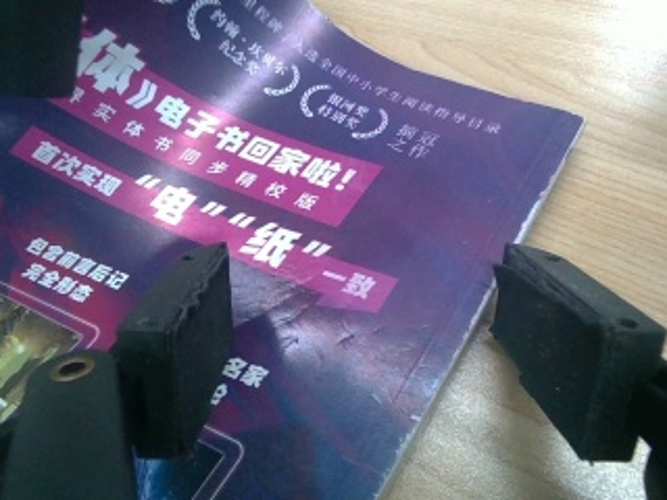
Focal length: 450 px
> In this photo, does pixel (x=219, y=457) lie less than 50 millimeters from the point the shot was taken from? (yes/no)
no
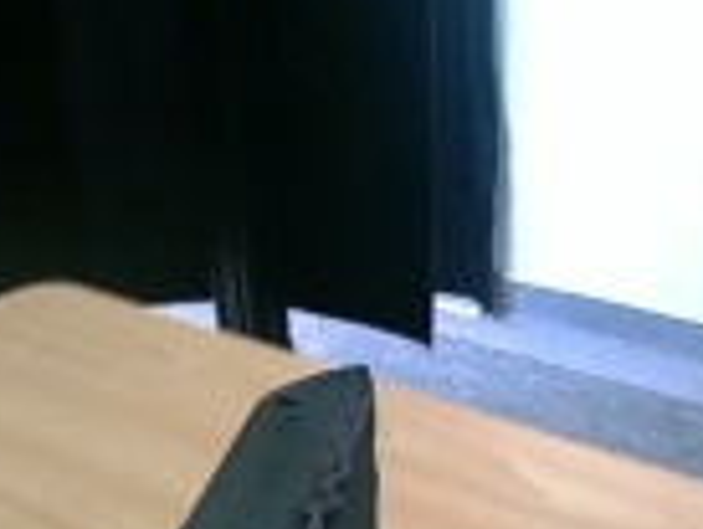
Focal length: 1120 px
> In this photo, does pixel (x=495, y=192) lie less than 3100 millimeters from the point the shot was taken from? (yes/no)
yes
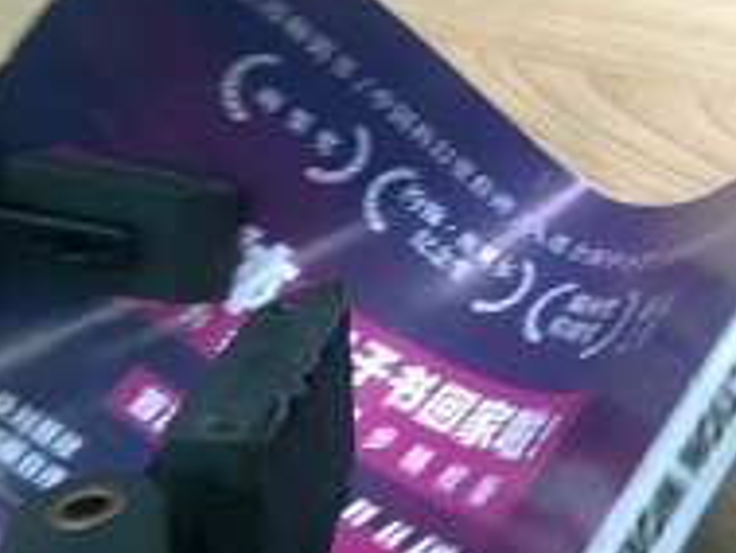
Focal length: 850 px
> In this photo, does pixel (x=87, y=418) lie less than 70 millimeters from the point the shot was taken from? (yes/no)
no
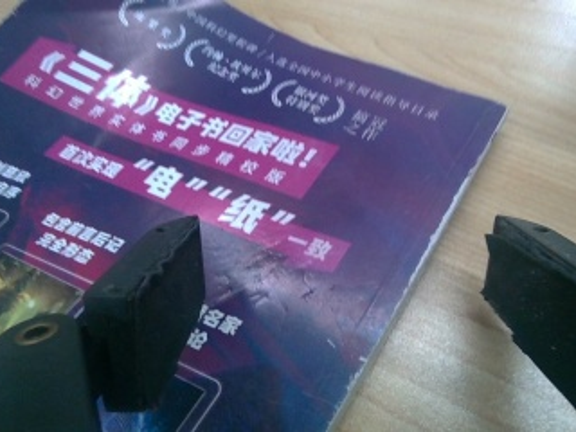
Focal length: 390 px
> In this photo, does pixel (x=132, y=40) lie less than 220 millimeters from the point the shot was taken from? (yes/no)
yes
